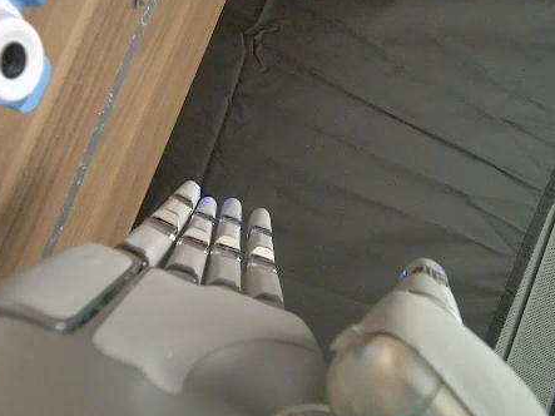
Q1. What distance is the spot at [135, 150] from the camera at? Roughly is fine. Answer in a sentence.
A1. In this image, the depth of the spot at [135, 150] is roughly 15 in.

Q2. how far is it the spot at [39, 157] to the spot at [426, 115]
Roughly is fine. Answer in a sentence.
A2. Going straight from the spot at [39, 157] to the spot at [426, 115] covers 27 in.

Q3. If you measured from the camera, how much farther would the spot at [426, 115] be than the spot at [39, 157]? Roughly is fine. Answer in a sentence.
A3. Taking the spot at [39, 157] as the reference, the spot at [426, 115] is farther away by 18 in.

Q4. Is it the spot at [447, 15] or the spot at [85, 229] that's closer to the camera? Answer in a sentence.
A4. Between the spot at [85, 229] and the spot at [447, 15], the nearer to the camera turns out to be the spot at [85, 229].

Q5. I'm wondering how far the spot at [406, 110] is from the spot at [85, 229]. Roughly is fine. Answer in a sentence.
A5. The segment joining the spot at [85, 229] and the spot at [406, 110] has a length of 25 in.

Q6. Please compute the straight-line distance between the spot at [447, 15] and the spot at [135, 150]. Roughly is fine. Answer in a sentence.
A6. The direct distance between the spot at [447, 15] and the spot at [135, 150] works out to 27 in.

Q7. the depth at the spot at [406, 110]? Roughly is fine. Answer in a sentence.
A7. The depth of the spot at [406, 110] is 25 in.

